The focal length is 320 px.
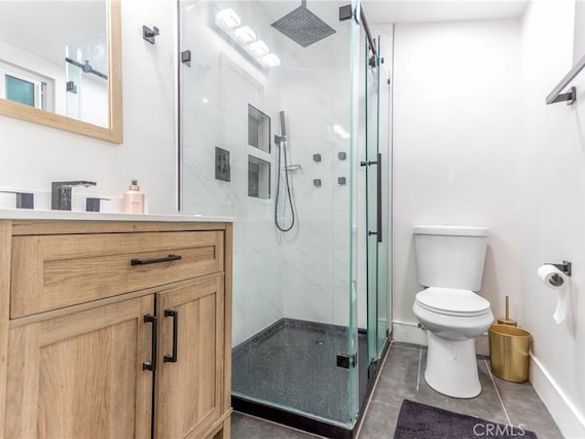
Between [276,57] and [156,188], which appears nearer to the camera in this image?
[156,188]

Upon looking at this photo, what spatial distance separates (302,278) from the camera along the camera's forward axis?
2.24m

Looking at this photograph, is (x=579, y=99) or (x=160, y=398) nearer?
(x=160, y=398)

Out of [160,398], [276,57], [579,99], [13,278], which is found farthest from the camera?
[276,57]

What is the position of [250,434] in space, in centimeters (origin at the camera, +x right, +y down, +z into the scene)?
(-18, 91, 134)

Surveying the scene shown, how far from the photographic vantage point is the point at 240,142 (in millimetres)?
2035

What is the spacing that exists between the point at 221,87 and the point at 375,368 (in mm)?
1906

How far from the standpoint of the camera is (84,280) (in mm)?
677

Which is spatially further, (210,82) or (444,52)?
(444,52)

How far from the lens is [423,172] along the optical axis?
91.2 inches

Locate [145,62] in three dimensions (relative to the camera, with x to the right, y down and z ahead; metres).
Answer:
(-0.65, -0.69, 1.39)

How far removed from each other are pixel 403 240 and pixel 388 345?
77 cm

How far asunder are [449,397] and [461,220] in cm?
115

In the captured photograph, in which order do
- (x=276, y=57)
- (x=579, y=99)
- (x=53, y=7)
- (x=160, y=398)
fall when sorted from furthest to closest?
(x=276, y=57) > (x=579, y=99) > (x=53, y=7) > (x=160, y=398)

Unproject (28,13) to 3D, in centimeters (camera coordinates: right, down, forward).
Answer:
(-84, -65, 100)

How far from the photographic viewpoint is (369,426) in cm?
140

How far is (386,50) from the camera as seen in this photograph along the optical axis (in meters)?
2.36

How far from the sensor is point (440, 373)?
67.3 inches

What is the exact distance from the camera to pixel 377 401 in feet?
5.21

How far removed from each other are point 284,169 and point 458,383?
1.61 metres

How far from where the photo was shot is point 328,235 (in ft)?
6.65

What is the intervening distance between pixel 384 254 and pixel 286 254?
679 mm

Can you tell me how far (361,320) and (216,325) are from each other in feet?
3.98
